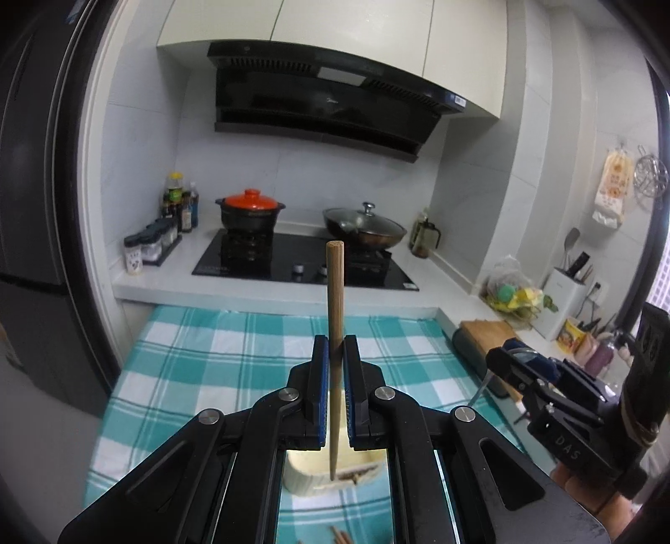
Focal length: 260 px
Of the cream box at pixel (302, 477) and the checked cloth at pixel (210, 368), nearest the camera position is the cream box.
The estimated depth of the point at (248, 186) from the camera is 105 centimeters.
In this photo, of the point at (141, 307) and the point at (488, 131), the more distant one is the point at (488, 131).
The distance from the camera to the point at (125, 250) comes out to 57 centimeters.
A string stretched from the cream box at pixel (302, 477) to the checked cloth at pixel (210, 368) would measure 33 centimeters.
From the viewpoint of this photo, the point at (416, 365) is 61 centimeters away.
